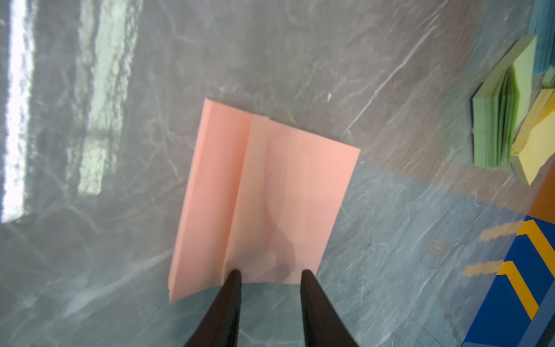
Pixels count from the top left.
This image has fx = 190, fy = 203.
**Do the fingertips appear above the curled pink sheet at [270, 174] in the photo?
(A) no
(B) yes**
A

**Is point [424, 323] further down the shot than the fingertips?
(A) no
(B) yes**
B

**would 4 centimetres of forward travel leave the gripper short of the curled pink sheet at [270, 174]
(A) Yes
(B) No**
B

